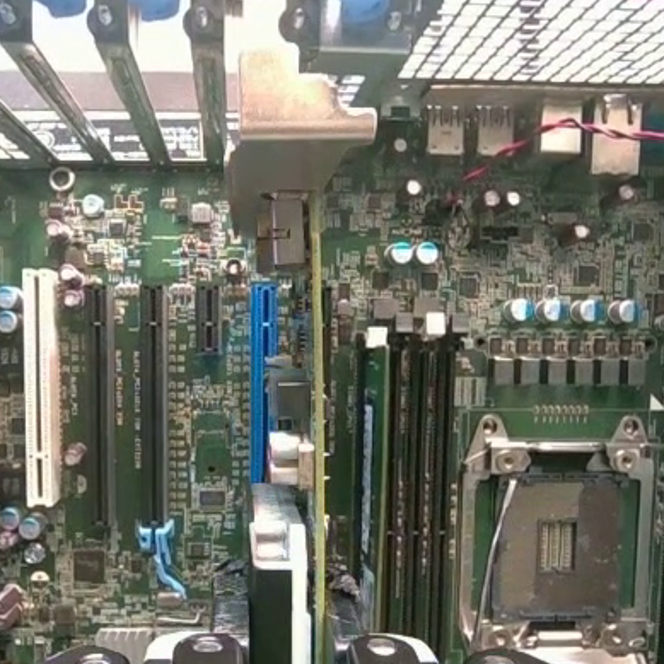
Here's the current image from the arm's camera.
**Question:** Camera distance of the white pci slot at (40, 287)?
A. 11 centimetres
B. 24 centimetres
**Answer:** B

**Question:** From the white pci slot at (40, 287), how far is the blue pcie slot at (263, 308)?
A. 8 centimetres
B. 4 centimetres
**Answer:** A

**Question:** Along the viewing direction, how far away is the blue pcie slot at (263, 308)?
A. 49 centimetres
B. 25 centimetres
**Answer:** B

